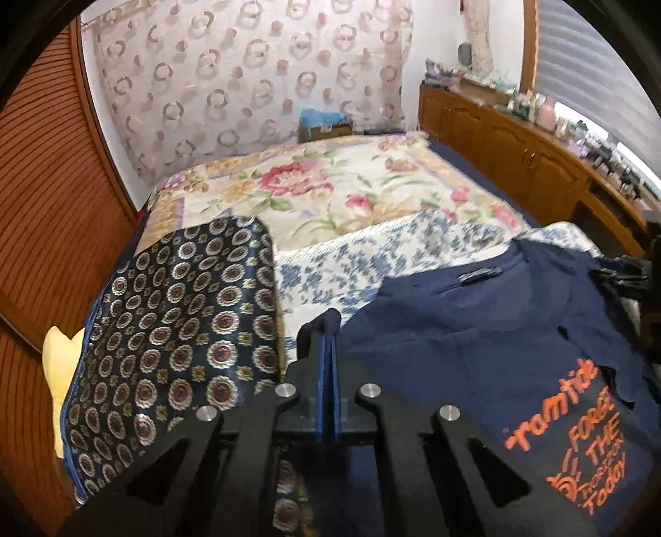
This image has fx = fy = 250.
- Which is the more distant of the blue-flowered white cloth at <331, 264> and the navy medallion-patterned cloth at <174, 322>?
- The blue-flowered white cloth, I'd say.
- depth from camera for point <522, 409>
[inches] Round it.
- Maybe 5 in.
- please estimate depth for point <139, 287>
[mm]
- The depth is 161 mm.
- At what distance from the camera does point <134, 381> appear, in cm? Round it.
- About 10 cm from the camera.
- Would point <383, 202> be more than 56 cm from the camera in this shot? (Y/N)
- Y.
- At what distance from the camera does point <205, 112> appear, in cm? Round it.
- About 132 cm from the camera.
